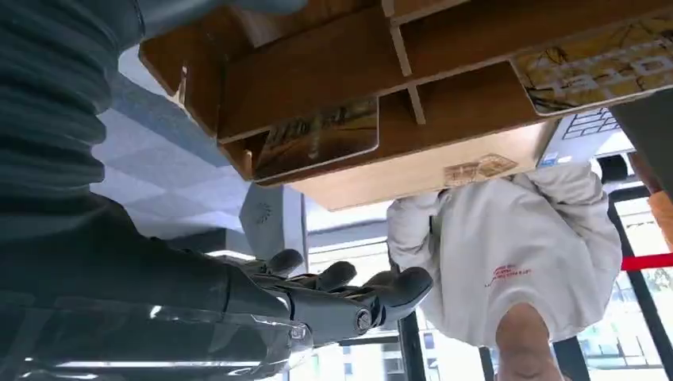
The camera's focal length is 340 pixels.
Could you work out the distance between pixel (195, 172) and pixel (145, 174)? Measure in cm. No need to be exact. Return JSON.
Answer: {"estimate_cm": 30}
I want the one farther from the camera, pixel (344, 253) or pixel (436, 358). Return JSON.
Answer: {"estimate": "pixel (344, 253)"}
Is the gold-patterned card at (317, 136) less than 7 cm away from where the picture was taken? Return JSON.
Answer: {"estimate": false}
